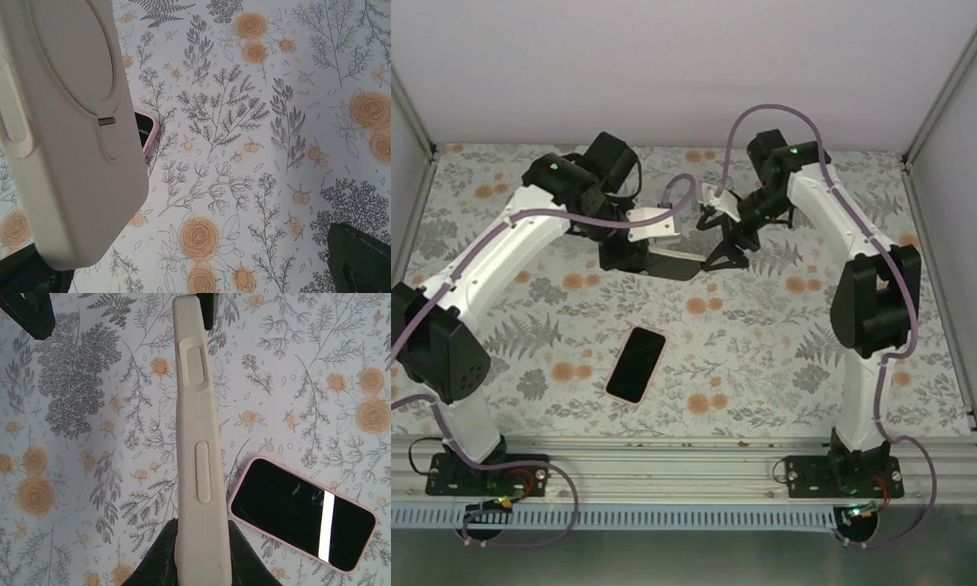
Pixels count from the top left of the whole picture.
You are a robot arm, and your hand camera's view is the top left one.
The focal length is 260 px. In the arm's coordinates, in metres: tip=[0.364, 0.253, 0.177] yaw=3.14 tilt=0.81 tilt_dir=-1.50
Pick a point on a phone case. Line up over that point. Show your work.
Phone case: at (61, 122)
Where the gripper would land: (219, 245)
Offset right in the picture ≈ -0.040 m
Offset up in the picture ≈ 0.033 m
Picture right, in the arm's axes = (cos(yaw), sin(yaw)) = (cos(3.14), sin(3.14)) = (-1.000, 0.002)
Picture up, in the arm's axes = (-sin(yaw), cos(yaw)) = (-0.002, -1.000)
Move = offset right · picture right + offset up · picture up = -0.040 · (-1.000, 0.002) + 0.033 · (-0.002, -1.000) = (0.040, -0.033) m
Goal = tip + move = (0.364, 0.253) + (0.040, -0.033) = (0.404, 0.220) m
Distance to move = √(0.040² + (-0.033)²) = 0.052 m
Lined up already (within 0.02 m)? 0.052 ≥ 0.02, so no
